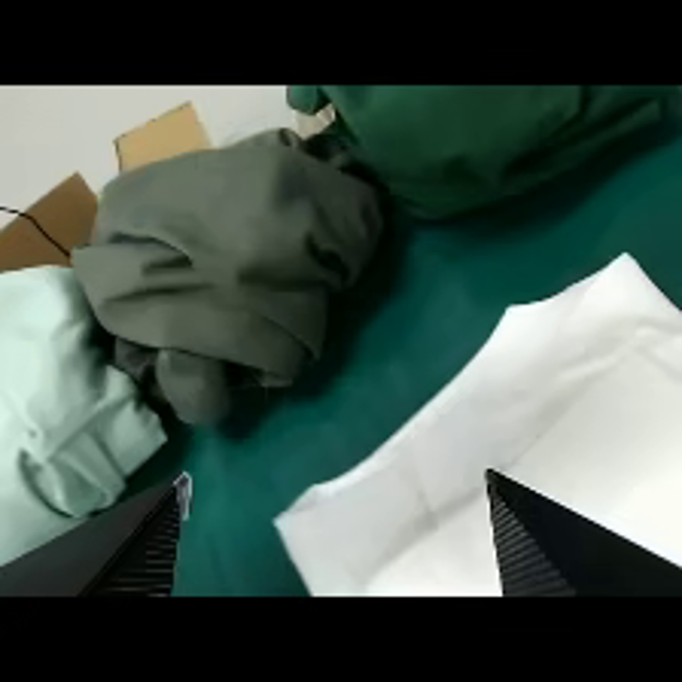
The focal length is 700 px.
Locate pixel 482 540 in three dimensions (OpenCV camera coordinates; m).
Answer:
(0.079, 0.069, 0.296)

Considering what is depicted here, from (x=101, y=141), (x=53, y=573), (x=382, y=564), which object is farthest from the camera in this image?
(x=101, y=141)

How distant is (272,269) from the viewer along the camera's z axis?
1.178ft

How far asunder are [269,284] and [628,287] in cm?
17.0

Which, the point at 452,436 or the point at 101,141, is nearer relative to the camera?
the point at 452,436

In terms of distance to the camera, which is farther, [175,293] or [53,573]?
[175,293]

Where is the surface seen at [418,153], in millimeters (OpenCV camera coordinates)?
(63, -116, 358)

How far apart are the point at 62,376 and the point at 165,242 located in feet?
0.303

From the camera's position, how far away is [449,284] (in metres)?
0.372

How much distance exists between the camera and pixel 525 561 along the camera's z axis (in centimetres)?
14.3

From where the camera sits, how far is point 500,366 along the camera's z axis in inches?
12.96

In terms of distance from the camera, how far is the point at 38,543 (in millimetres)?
386

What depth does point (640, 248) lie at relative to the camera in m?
0.326

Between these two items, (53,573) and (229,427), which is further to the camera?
(229,427)

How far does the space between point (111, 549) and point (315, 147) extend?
351 millimetres

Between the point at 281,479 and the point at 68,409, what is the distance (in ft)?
0.396

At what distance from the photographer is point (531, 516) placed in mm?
140

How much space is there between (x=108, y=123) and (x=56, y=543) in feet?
1.919

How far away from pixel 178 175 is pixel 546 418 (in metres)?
0.233

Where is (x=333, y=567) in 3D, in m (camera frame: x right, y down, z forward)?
(0.017, 0.089, 0.327)

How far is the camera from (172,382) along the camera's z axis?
1.189 feet

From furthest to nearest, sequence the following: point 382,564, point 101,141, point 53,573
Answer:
point 101,141 → point 382,564 → point 53,573

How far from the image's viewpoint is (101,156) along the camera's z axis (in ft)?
2.020
